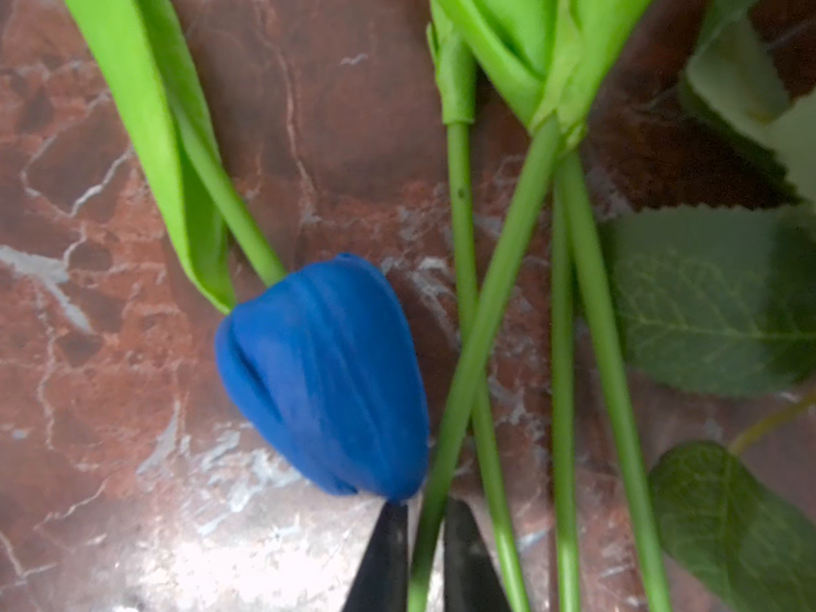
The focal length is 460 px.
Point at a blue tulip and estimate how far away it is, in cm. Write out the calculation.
Position in the image: (316, 344)
Endpoints: (284, 279), (374, 492)
Span in the image = √((374 − 284)² + (492 − 279)²) = 231 px
Physical span ≈ 3.8 cm
Depth = focal length × physical span ÷ span in the image = 460 × 3.8 ÷ 231 = 7.6 cm
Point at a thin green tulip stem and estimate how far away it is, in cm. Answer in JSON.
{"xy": [593, 282], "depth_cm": 8.3}
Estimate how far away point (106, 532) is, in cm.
11.2
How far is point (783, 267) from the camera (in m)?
0.074
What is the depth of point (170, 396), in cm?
10.9
